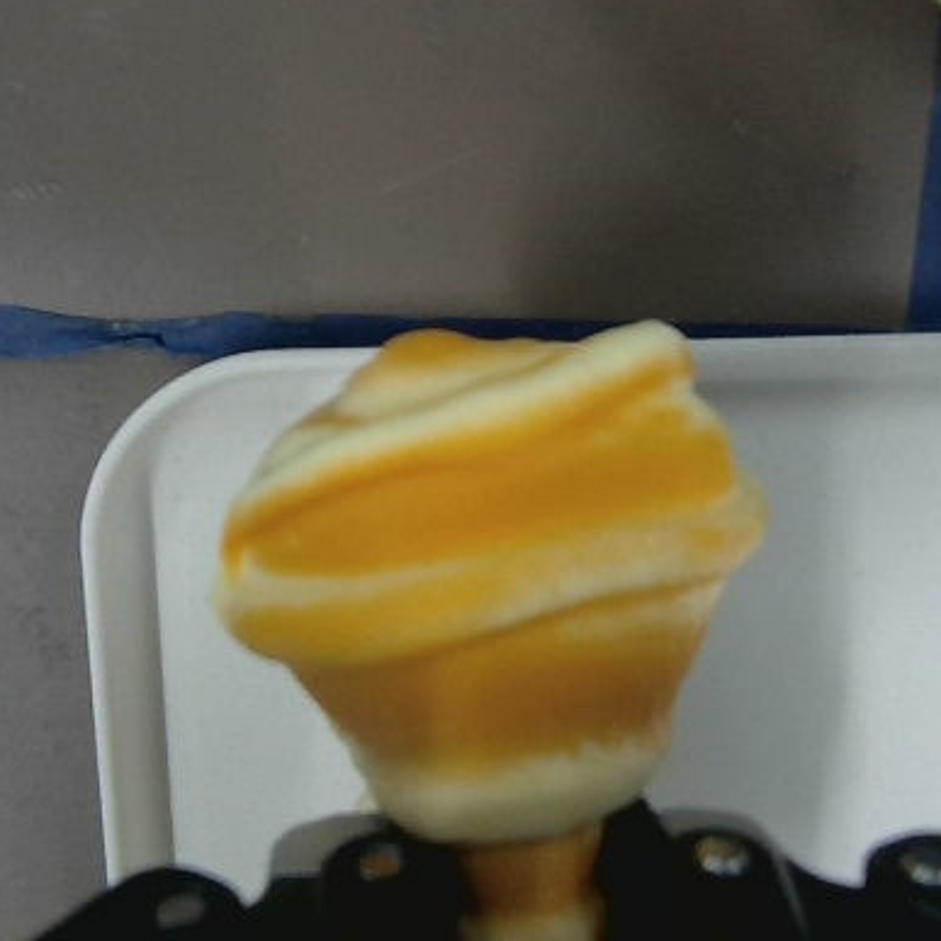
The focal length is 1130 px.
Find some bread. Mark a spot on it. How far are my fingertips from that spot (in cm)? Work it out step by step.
Where the fingertips would meet: pixel (486, 764), depth ≈ 16.0 cm
Bread: pixel (485, 553), depth ≈ 11.9 cm
Ahead = object depth - fingertip depth = 11.9 - 16.0 = -4.1 cm
Right of the fingertips ≈ -0.3 cm
Down from the fingertips ≈ -3.7 cm
Total distance = √(ahead² + right² + down²) = √((-4.1)² + (-0.3)² + (-3.7)²) = 5.5 cm
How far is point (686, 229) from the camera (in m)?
0.20
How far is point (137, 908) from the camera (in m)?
0.10
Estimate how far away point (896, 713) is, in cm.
21.8
